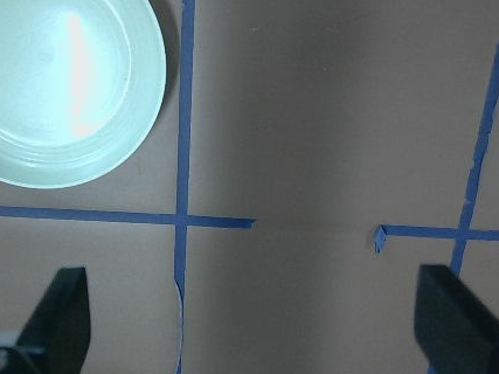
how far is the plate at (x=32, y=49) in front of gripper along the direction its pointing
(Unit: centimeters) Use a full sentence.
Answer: Along the tool axis, the plate sits beyond the tool tip by 26.9cm.
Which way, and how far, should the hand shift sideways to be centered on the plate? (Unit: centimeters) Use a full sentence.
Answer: Taken left-right from the claw, the plate is located 15.3cm to the left.
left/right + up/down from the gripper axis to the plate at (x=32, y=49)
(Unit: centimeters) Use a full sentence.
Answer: The sideways and vertical offset from the gripper's axis to the plate at (x=32, y=49) is 15.3cm to the left and 5.8cm up.
